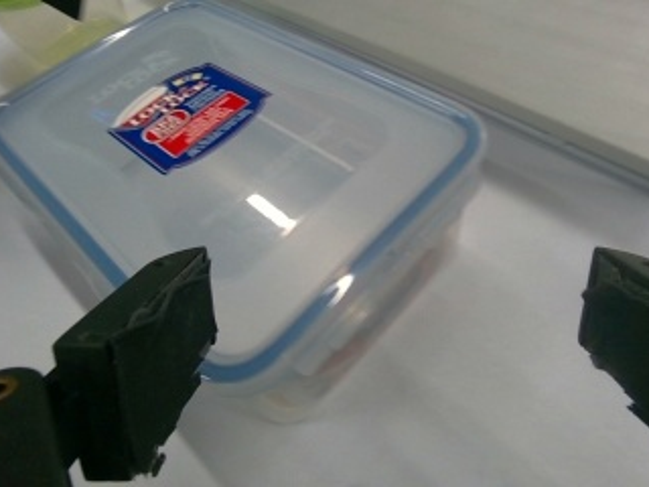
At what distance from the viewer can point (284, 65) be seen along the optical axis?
0.197 m

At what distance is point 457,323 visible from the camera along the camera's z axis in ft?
0.592

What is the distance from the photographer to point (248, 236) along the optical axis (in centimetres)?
15.4

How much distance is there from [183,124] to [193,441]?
126mm

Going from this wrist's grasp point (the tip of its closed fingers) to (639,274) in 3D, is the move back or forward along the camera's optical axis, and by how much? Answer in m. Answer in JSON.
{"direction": "back", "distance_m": 0.036}

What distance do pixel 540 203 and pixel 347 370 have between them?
0.120 meters

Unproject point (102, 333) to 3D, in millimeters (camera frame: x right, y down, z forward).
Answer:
(-31, 13, 64)

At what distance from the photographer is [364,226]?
0.151m

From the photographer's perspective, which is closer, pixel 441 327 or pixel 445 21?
pixel 441 327

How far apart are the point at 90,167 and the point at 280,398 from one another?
0.119 metres

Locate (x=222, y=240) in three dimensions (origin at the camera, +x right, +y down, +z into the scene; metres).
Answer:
(-0.035, -0.001, 0.155)

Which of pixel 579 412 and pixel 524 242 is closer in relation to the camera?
pixel 579 412

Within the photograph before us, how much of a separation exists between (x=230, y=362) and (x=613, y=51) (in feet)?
0.841

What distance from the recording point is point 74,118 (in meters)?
0.197

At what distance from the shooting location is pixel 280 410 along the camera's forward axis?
0.175 m

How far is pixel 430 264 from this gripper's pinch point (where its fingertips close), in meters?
0.092

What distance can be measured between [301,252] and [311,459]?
78 millimetres

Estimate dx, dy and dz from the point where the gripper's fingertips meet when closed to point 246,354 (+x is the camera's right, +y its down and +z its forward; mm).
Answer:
(-40, 26, 22)

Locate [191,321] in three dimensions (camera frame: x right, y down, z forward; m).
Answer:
(-0.024, 0.014, 0.082)

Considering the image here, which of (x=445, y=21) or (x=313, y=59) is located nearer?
(x=313, y=59)

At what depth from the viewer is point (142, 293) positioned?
0.076 meters

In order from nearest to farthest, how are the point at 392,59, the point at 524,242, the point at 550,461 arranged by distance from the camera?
1. the point at 550,461
2. the point at 524,242
3. the point at 392,59

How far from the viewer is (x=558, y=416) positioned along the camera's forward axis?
0.153 metres

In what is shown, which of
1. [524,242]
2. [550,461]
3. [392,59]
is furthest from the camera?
[392,59]

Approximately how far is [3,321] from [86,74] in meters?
0.126

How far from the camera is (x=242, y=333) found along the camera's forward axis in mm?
137

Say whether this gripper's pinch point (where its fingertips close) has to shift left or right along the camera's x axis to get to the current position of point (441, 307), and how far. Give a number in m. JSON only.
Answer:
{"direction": "right", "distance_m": 0.033}
